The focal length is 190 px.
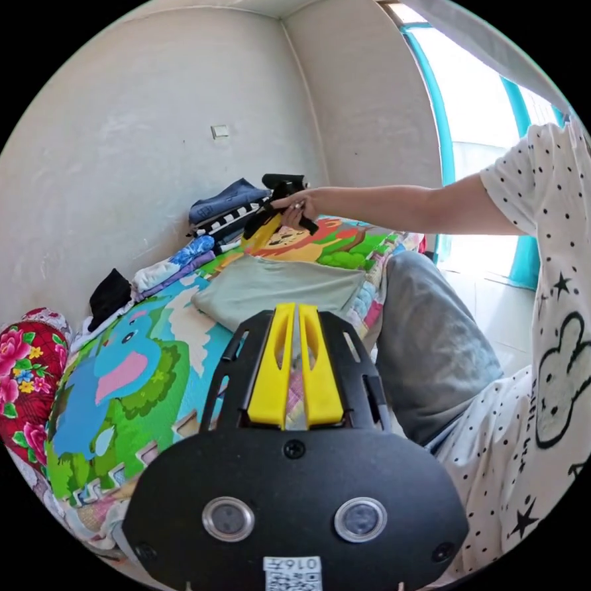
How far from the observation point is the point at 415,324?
36.6 cm

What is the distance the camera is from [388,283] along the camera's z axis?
449 millimetres

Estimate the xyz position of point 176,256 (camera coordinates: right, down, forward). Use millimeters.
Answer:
(-533, -179, 731)

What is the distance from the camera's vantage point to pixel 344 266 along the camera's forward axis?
441 millimetres

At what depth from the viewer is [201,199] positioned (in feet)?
3.570

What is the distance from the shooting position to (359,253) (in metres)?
0.474

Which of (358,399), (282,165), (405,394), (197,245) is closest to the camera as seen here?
(358,399)

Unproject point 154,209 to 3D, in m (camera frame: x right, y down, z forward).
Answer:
(-0.881, -0.539, 0.897)

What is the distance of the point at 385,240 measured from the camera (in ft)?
1.676

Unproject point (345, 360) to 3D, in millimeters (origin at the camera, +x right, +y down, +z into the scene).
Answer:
(23, 29, 79)

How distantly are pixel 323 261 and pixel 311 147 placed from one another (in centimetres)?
190.5

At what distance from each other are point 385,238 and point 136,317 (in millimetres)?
917

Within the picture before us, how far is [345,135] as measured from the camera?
58.53 inches

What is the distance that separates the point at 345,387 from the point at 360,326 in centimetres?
33.0

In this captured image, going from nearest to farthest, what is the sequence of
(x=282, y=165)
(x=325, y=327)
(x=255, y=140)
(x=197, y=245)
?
(x=325, y=327), (x=197, y=245), (x=255, y=140), (x=282, y=165)

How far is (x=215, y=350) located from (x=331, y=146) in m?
2.266

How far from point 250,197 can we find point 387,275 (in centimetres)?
79.1

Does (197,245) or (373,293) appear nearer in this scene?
(373,293)

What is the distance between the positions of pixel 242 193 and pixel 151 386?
3.187ft

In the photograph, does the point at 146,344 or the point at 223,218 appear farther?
the point at 223,218

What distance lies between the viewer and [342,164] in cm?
171.8

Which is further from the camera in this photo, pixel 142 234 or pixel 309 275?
pixel 142 234

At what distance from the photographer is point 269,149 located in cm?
132.7
